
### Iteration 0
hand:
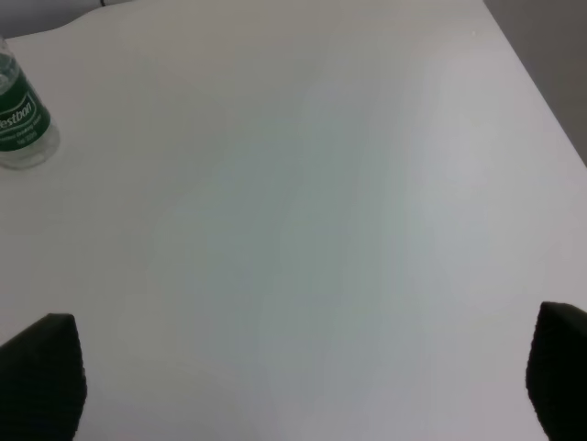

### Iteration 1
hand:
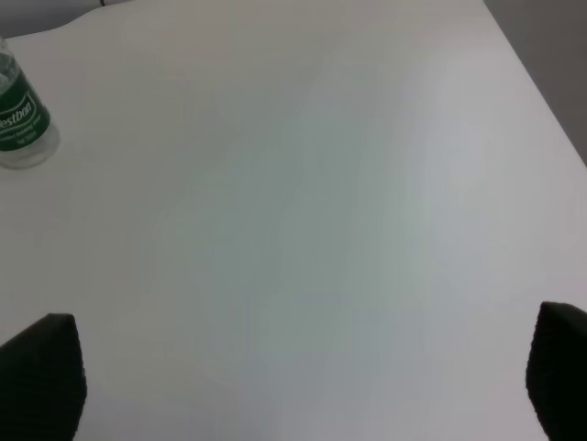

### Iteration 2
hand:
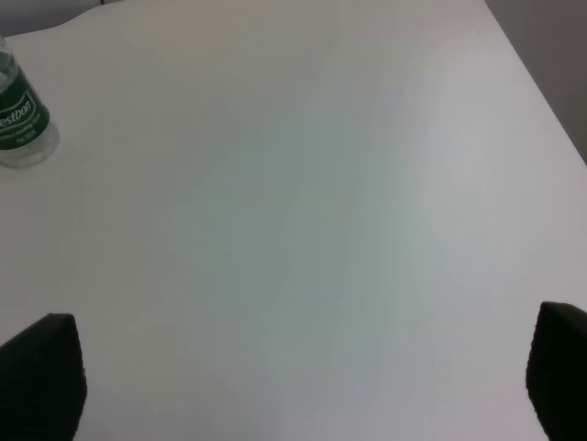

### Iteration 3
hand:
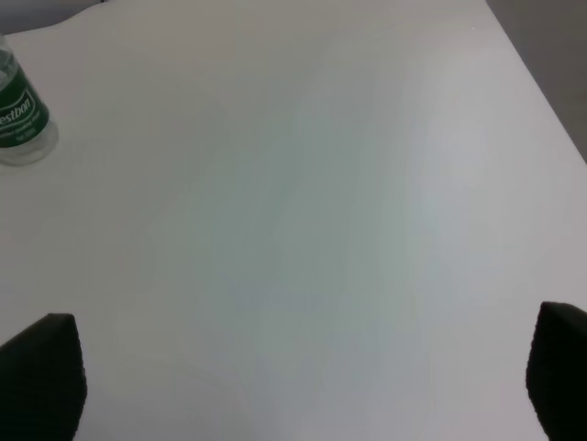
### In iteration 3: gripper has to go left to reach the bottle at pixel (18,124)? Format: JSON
{"answer": true}

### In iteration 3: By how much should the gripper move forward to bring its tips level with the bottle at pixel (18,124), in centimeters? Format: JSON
{"answer_cm": 28.1}

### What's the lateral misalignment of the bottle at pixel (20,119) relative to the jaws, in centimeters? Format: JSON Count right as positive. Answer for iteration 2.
{"right_cm": -17.8}

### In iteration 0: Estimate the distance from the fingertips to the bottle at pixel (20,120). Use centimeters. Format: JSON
{"answer_cm": 33.3}

